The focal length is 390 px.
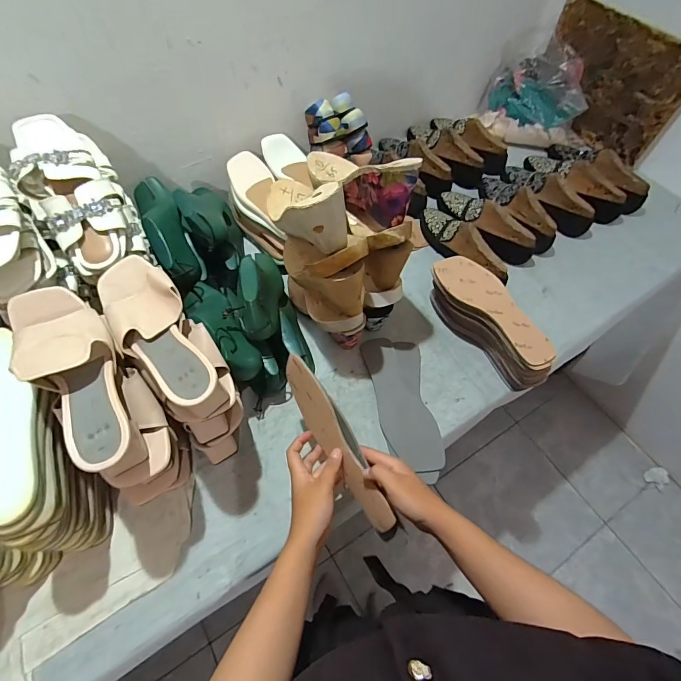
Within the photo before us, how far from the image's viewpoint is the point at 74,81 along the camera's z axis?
58.3 cm

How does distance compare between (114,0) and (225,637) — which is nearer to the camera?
(114,0)

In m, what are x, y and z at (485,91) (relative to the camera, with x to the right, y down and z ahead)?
(0.389, -0.670, 1.037)

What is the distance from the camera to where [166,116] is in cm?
67.8

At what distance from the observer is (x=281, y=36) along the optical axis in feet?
2.28

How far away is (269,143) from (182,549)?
2.460 feet

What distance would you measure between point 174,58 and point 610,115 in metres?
0.99

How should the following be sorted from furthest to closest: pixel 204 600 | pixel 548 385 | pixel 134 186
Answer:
pixel 548 385 > pixel 134 186 > pixel 204 600

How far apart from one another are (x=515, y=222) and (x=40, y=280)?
0.82 meters

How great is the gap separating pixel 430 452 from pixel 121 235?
22.22 inches

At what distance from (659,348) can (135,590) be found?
1.37 metres

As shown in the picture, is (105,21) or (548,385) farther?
(548,385)

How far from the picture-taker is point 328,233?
47.8cm

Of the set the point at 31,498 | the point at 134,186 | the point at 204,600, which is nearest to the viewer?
the point at 31,498

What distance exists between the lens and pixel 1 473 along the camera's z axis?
0.40m

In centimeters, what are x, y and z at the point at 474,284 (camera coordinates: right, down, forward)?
(23.1, -9.6, 66.6)

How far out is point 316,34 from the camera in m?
0.74

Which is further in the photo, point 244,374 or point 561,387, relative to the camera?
point 561,387

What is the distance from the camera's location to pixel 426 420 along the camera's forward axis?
0.64 metres

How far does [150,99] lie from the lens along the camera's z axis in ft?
2.13

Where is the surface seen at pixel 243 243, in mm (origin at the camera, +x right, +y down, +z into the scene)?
(-215, -214, 853)

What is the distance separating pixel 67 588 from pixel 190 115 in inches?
30.08

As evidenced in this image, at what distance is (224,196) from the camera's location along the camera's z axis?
84.0 centimetres
